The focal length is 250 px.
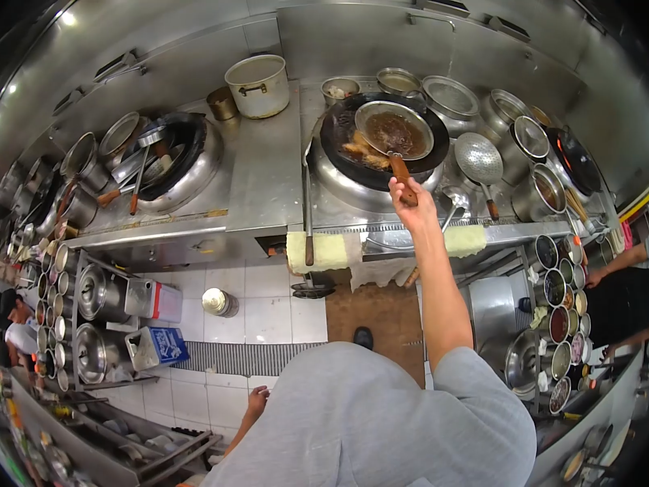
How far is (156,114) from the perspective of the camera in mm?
1014

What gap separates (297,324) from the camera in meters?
1.55

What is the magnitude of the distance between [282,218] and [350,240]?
0.24m

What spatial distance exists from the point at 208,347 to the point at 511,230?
75.29 inches

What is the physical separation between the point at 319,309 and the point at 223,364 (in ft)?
2.56

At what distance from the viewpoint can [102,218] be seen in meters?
1.01

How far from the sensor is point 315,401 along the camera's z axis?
0.977 ft

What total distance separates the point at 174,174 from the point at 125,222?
462 millimetres

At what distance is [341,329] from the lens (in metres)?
1.49

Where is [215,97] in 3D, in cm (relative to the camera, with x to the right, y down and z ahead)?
(-60.4, -82.5, 112.7)

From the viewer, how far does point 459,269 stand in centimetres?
154.6

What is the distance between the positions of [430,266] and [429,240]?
0.05 metres

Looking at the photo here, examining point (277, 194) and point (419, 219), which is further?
point (277, 194)

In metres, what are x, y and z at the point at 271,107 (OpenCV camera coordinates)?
(-0.236, -0.620, 0.991)

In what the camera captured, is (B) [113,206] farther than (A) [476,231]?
Yes

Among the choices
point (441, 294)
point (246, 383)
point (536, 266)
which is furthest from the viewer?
point (246, 383)

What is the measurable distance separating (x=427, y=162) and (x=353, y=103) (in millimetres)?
385

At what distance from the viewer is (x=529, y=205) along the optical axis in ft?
2.68

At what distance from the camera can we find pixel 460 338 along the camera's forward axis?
15.00 inches

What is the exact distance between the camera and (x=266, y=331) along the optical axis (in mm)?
1553

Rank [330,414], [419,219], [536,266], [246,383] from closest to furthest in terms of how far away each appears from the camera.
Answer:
[330,414] → [419,219] → [536,266] → [246,383]

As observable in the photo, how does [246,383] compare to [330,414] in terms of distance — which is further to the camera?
[246,383]

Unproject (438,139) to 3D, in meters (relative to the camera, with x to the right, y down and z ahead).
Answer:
(0.418, -0.373, 0.778)
